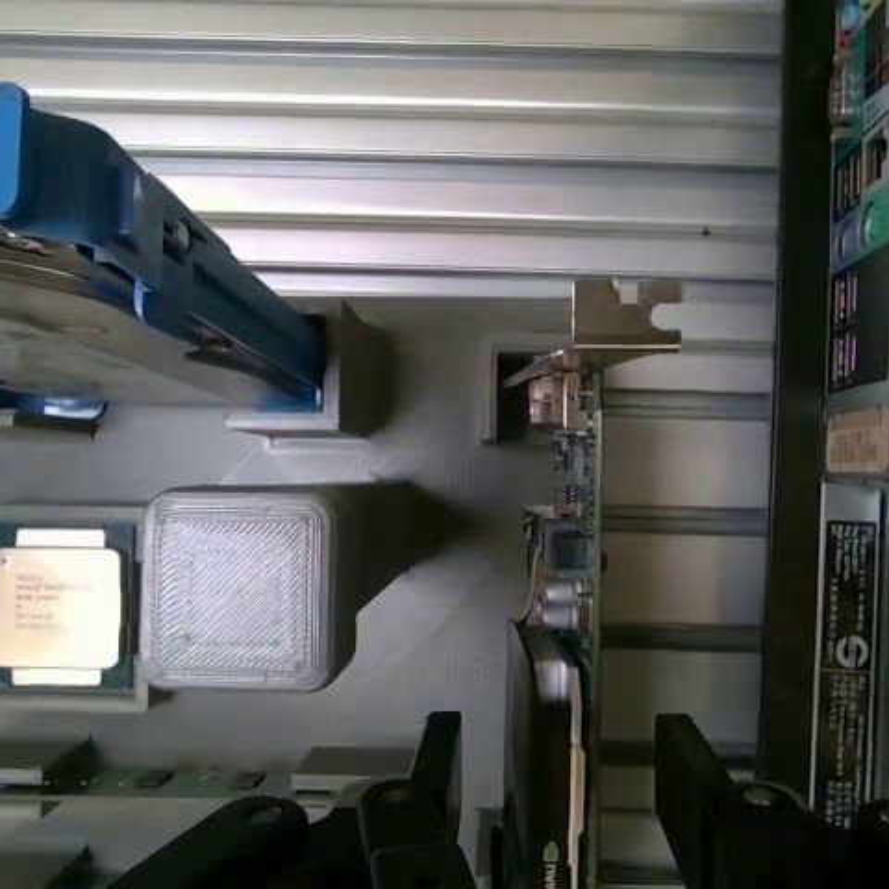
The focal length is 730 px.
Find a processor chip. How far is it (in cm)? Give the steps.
Location: (52, 597)
Endpoints: (55, 549), (55, 669)
Size in the image = 669 − 549 = 120 px
True size ≈ 3.8 cm
Distance = focal length × true size / size in the image = 730 × 3.8 / 120 = 23.1 cm
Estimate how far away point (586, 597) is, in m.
0.168
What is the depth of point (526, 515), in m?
0.220
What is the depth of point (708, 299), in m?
0.251
